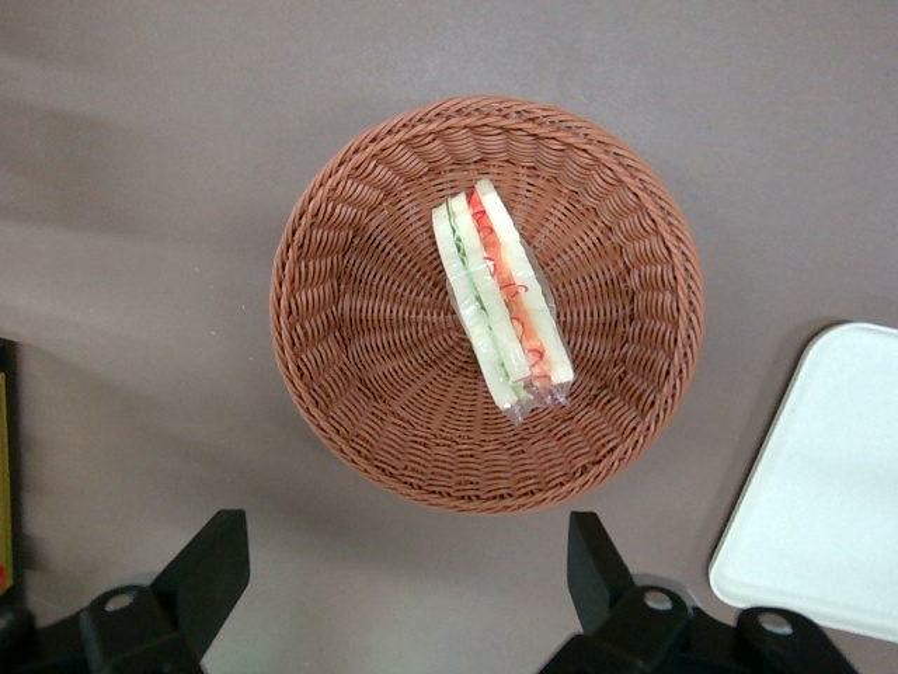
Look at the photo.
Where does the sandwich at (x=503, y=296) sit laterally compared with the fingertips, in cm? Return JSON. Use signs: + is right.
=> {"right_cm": 4}
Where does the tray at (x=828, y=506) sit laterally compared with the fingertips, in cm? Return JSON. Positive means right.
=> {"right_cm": 33}
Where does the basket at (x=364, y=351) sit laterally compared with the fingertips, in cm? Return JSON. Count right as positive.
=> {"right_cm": -6}
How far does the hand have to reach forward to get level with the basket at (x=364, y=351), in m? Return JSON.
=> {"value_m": 0.27}
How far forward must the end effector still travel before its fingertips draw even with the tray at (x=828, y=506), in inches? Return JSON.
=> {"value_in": 10}
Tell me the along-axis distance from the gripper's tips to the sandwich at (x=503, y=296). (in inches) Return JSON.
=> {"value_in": 7}
